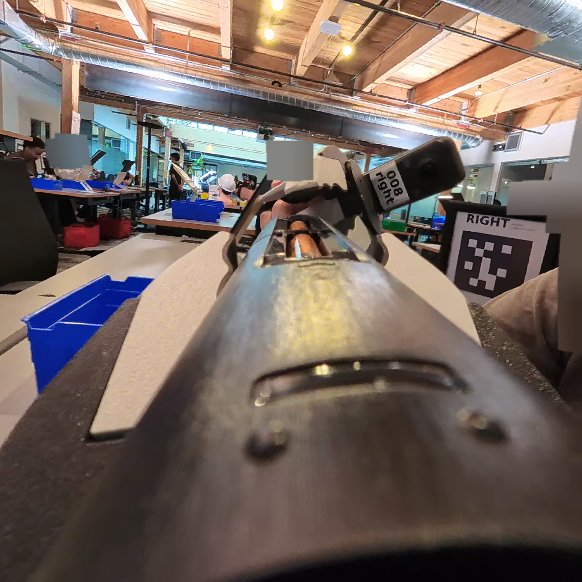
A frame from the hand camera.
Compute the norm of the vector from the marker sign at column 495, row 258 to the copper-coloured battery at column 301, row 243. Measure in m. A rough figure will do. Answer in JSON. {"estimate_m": 0.81}
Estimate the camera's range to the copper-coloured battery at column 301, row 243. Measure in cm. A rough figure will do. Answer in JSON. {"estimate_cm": 10}
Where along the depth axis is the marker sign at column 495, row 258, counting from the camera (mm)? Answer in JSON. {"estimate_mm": 757}
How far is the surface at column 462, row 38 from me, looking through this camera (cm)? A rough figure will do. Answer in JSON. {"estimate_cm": 379}
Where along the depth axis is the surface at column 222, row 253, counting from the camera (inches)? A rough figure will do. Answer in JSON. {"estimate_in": 4}
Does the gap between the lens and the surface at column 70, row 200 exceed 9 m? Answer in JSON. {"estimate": false}
